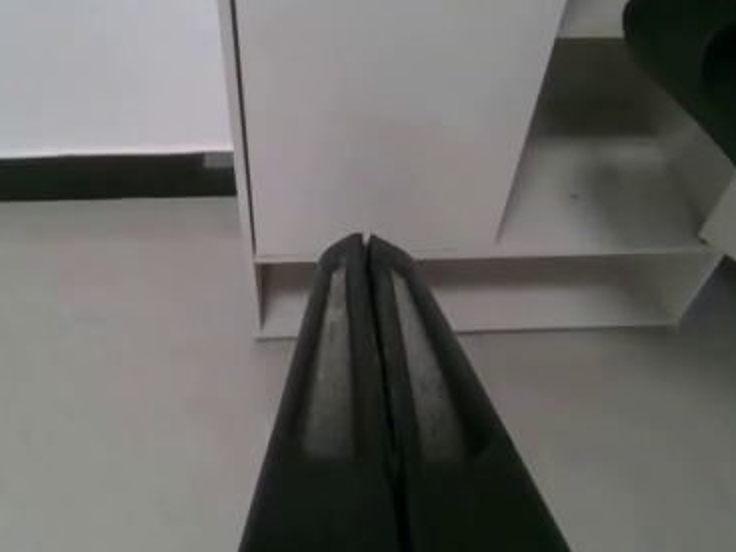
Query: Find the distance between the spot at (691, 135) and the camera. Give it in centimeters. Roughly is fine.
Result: 65 cm
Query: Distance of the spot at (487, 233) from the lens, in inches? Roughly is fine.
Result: 23 in
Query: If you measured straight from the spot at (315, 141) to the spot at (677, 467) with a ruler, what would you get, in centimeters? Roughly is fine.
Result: 45 cm
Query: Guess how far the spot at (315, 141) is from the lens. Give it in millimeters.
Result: 484 mm
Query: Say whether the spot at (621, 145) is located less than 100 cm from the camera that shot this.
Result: Yes
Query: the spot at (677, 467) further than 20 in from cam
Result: Yes
